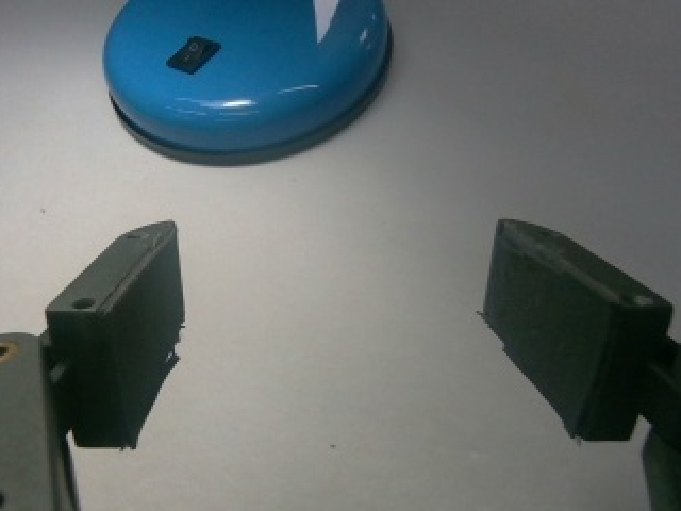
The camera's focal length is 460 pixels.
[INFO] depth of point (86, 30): 25.5 centimetres
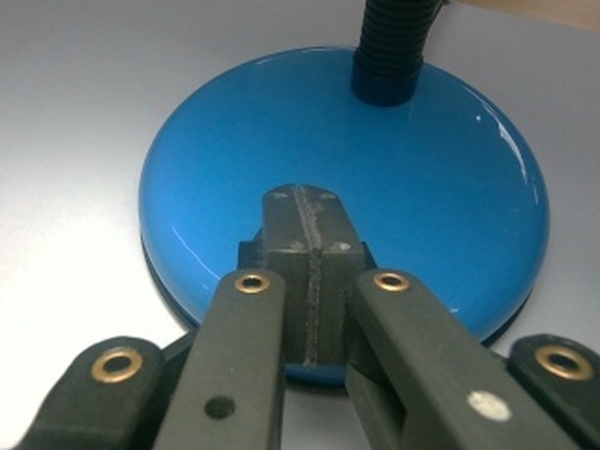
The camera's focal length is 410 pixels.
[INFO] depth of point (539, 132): 18.2 centimetres
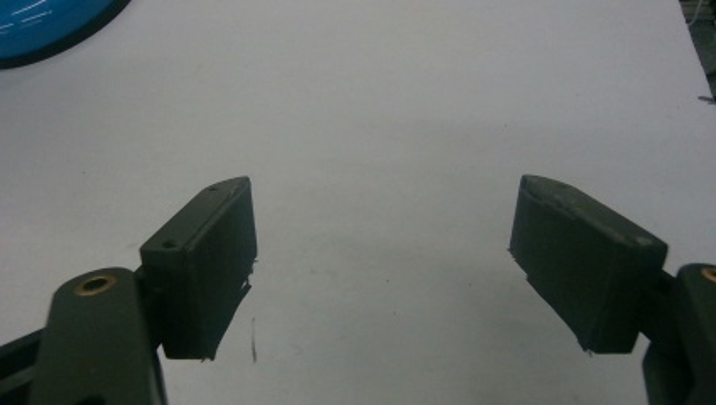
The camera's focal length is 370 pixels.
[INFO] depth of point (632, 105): 15.8 centimetres
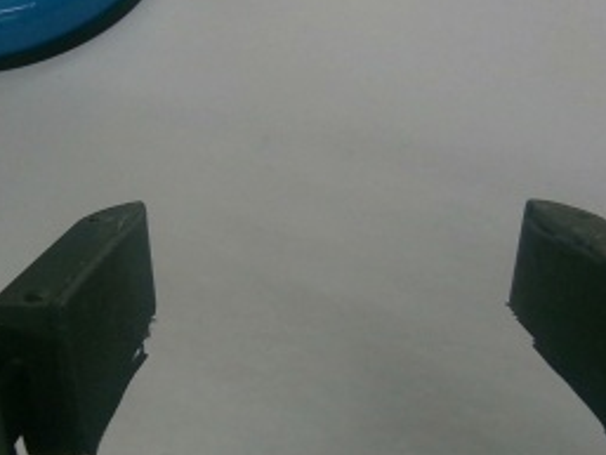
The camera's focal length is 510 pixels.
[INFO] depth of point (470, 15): 21.7 centimetres
